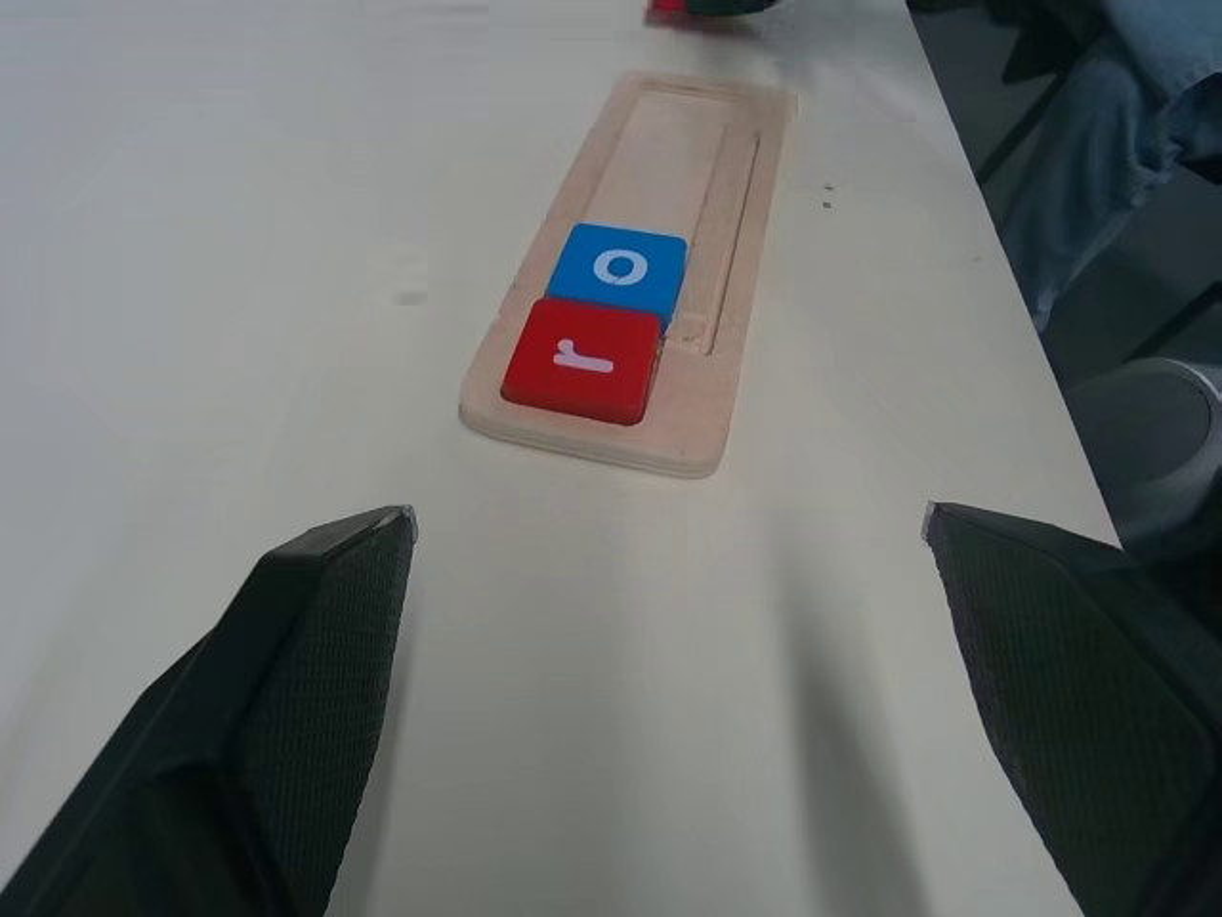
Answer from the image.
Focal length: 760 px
| distance from camera to the blue square tile @ (x=613, y=266) | 19.1 centimetres |
| depth of the red square tile @ (x=583, y=358) | 17.0 centimetres |
| width of the red square tile @ (x=583, y=358) | 3.1 centimetres |
